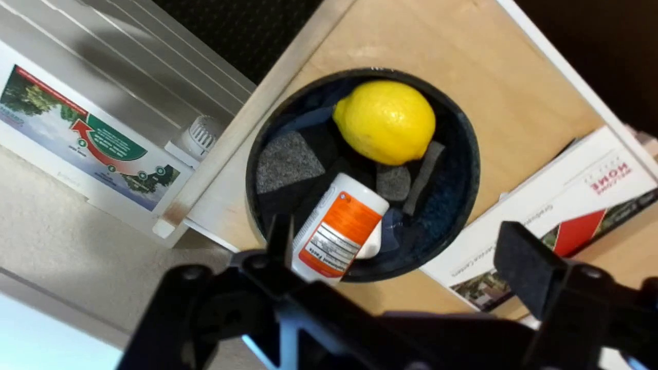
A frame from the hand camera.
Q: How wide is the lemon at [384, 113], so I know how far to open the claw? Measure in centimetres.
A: Around 7.2 cm
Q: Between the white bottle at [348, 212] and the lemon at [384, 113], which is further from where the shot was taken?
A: The white bottle
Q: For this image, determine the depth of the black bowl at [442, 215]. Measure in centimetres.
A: Around 33.9 cm
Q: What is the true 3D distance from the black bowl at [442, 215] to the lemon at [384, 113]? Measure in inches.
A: Around 4.9 in
